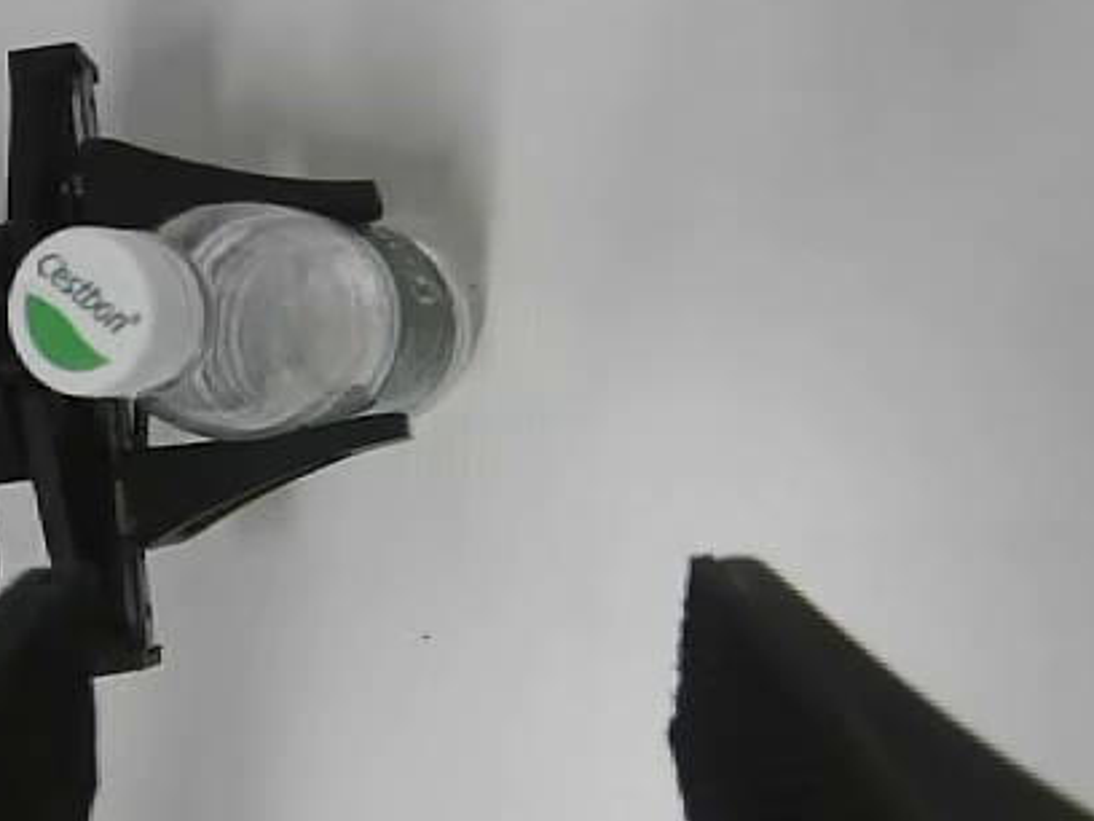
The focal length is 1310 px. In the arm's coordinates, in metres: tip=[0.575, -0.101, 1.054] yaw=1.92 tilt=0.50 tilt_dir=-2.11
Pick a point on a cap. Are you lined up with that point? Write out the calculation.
Cap: pixel (105, 301)
Where the gripper would land: (680, 431)
Error right in the image ≈ -0.088 m
Error up in the image ≈ 0.036 m
Image right, in the arm's axes = (cos(yaw), sin(yaw)) = (cos(1.92), sin(1.92)) = (-0.342, 0.940)
Image up, in the arm's axes = (-sin(yaw), cos(yaw)) = (-0.940, -0.342)
Move = error right × image right + error up × image up = -0.088 × (-0.342, 0.940) + 0.036 × (-0.940, -0.342) = (-0.004, -0.095) m
New position = tip + move = (0.575, -0.101) + (-0.004, -0.095) = (0.571, -0.196) m
Length of the move = √((-0.004)² + (-0.095)²) = 0.095 m
Lined up (within 0.02 m)? 0.095 ≥ 0.02, so no
